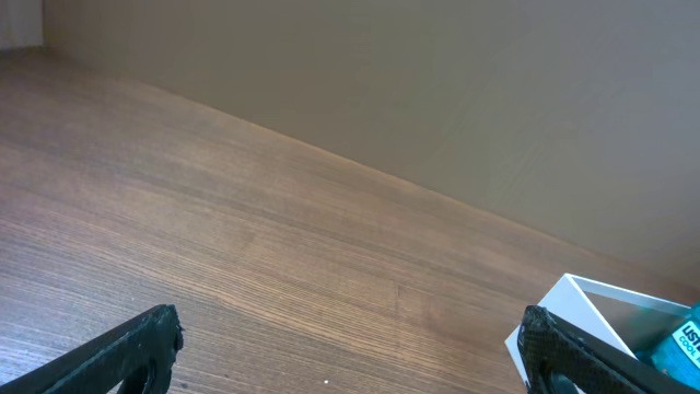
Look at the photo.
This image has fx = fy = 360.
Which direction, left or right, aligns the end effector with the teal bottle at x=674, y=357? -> right
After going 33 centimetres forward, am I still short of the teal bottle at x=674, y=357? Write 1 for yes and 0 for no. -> 0
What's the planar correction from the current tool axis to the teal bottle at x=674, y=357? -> 31.6 centimetres right and 21.9 centimetres down
